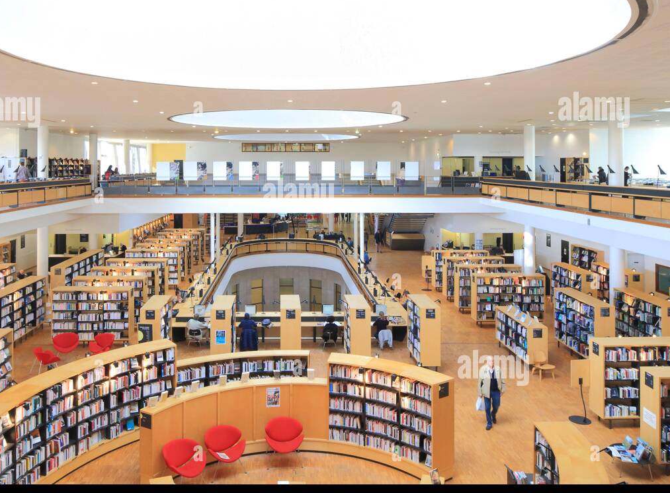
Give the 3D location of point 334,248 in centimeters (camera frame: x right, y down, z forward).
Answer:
(-6, 8, 2504)

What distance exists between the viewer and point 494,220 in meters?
20.9

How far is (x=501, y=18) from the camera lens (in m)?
9.01

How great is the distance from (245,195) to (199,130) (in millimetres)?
5511

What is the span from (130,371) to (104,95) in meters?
6.15

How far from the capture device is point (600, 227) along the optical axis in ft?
40.5

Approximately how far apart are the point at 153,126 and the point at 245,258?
24.0 ft

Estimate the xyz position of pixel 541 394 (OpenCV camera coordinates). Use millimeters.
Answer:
(4209, 3015, 11685)

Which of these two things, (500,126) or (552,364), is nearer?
(552,364)

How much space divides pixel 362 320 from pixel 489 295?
547 cm

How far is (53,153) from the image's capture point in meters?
23.2

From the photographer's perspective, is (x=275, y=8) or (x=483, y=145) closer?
(x=275, y=8)

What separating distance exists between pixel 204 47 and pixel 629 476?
32.6ft

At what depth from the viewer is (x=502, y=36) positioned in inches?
368

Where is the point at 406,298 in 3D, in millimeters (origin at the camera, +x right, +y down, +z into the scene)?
(2284, 1657, 18001)

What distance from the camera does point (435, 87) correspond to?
11078 mm

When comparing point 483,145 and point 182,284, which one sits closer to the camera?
point 182,284

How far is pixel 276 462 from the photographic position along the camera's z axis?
872 centimetres

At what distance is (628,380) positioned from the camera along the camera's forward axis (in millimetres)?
10470

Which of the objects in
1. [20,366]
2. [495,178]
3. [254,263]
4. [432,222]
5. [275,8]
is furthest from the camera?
[432,222]

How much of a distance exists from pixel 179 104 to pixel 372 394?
8332 mm

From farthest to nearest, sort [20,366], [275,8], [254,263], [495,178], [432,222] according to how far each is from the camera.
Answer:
[432,222] > [254,263] > [495,178] > [20,366] > [275,8]

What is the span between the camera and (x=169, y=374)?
975cm
